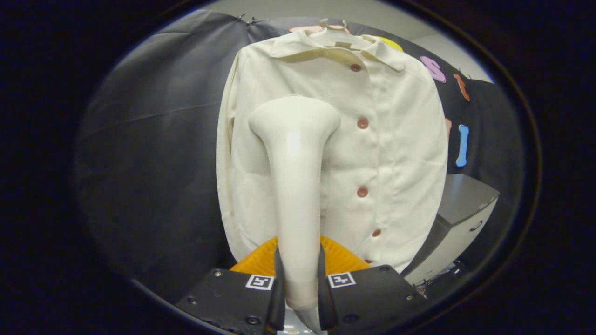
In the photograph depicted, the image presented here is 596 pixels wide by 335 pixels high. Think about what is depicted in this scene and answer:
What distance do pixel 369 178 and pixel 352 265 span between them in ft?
0.438

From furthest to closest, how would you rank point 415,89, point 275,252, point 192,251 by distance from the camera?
point 192,251 > point 415,89 > point 275,252

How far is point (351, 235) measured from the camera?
0.647 ft

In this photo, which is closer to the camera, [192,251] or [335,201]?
[335,201]

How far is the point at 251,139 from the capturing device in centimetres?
18.9

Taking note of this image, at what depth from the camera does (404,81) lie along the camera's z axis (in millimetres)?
150

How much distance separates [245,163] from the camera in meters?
0.199

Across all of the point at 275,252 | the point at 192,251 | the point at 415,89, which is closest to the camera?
the point at 275,252

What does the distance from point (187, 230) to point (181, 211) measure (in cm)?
6.0

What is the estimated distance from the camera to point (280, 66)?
163 millimetres

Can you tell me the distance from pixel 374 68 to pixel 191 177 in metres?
0.433

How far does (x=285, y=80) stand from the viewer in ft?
0.555

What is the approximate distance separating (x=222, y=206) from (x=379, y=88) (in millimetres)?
326

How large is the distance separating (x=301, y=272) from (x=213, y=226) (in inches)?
13.49

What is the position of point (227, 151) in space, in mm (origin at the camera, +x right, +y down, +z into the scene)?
(-112, -38, 209)

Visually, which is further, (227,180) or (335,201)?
(227,180)

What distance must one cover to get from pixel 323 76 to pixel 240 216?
264 millimetres

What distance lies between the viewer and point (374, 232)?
194 millimetres

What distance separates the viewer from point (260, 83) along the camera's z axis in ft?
0.563

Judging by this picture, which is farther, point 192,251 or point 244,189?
point 192,251

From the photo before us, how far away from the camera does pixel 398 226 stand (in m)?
0.195

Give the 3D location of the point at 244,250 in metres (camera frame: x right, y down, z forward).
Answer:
(-0.104, 0.160, 0.231)

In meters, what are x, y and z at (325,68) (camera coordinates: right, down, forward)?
(0.032, -0.168, 0.161)
